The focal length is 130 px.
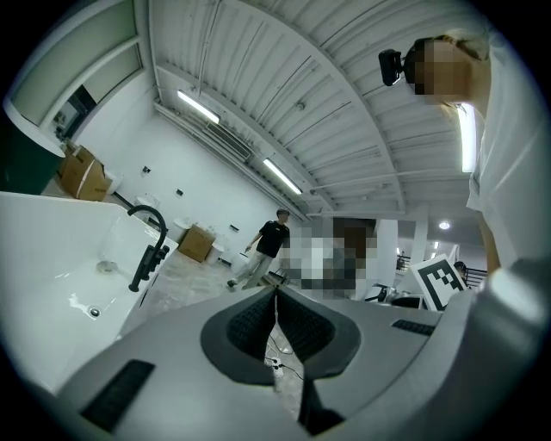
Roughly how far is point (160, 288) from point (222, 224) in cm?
249.5

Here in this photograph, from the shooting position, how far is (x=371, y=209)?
2.383 metres

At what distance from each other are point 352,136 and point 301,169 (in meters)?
1.234

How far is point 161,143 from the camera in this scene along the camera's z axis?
2.472 meters

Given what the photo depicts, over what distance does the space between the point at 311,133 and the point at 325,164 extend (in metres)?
0.686

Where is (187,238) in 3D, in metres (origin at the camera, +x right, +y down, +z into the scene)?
(-1.730, 0.329, 2.336)

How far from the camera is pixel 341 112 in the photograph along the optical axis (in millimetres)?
1268

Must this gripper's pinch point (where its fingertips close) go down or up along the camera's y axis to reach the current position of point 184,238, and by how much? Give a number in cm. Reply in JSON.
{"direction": "down", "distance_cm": 30.0}

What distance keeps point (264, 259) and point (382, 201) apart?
261.2 centimetres

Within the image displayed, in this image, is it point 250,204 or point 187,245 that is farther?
point 250,204

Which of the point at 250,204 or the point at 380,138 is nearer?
the point at 380,138

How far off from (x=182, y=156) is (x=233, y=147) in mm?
1427

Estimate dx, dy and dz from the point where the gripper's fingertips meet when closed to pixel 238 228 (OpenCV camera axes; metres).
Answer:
(-1.019, 0.144, 3.545)

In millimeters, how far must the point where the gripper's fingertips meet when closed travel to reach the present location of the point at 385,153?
2020

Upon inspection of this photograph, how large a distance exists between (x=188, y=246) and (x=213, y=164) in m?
2.270

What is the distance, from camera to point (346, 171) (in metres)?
2.138

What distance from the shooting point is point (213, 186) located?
3272 mm

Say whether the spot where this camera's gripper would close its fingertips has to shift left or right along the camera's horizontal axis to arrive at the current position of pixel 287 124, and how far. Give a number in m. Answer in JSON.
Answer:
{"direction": "right", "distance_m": 0.237}

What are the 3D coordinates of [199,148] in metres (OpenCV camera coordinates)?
(-2.016, -2.002, 3.000)

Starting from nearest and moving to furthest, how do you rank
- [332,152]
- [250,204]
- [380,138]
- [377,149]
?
[380,138] < [377,149] < [332,152] < [250,204]

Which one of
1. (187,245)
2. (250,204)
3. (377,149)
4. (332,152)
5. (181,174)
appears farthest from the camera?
(250,204)

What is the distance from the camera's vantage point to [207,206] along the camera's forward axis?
10.559 ft

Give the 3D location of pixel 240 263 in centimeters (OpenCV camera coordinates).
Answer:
(-84.5, 109.4, 322.9)

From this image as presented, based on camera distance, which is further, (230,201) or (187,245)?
(230,201)

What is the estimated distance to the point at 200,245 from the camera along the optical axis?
2.449m

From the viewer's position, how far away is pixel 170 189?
2722 mm

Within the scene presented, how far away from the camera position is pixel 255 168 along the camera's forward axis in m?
3.729
